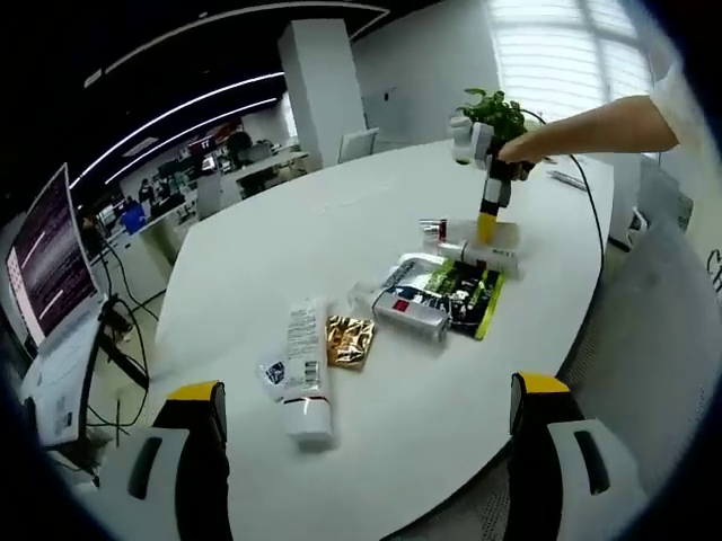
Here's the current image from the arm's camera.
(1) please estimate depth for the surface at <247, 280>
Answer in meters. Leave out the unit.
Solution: 0.404
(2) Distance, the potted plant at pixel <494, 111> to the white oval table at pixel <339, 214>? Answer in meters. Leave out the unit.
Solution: 0.837
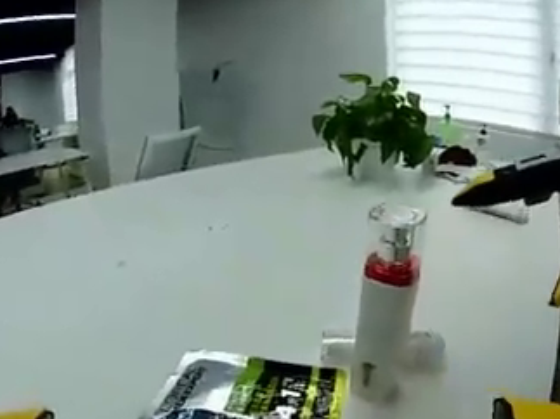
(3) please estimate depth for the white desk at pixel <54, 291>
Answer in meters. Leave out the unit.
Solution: 0.454
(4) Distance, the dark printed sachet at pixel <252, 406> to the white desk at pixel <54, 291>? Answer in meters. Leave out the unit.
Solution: 0.360
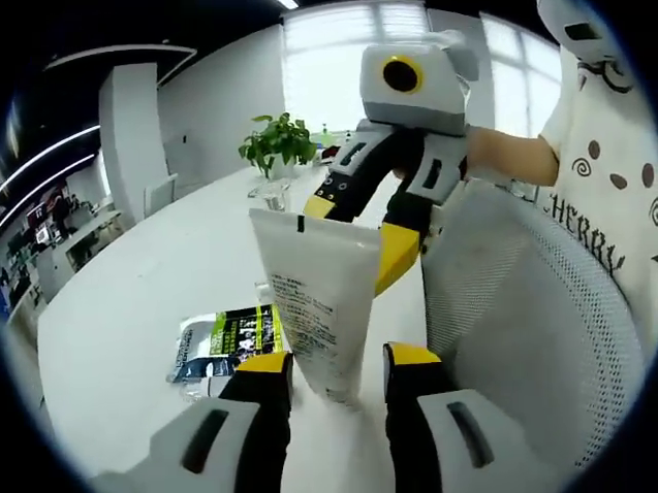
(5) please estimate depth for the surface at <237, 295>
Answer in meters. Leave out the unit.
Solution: 0.318
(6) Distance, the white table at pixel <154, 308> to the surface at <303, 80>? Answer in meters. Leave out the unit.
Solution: 2.642
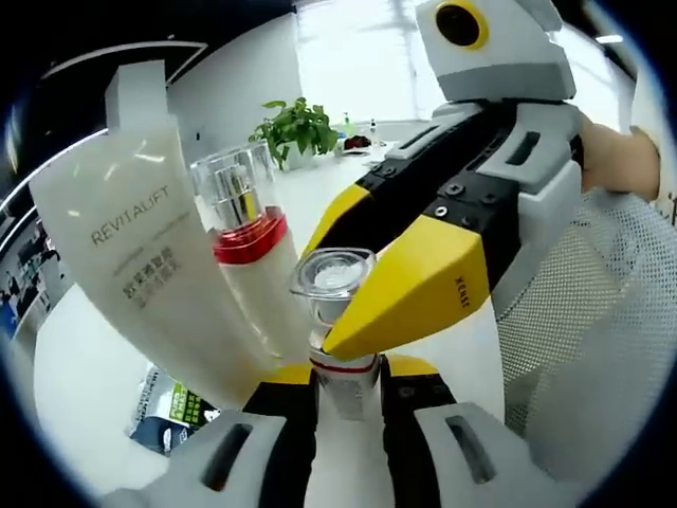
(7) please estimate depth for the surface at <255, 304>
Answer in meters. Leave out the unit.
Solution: 0.097
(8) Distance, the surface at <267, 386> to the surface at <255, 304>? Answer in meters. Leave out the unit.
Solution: 0.038
